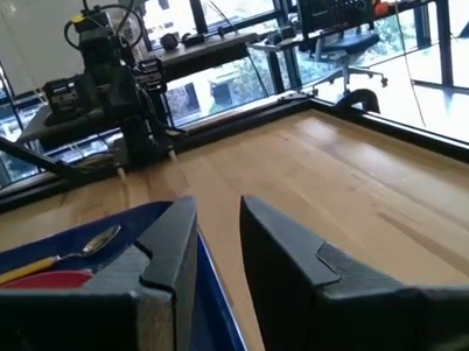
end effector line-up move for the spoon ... Left by 11.9cm; down by 23.5cm.
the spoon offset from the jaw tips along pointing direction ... 33.2cm.
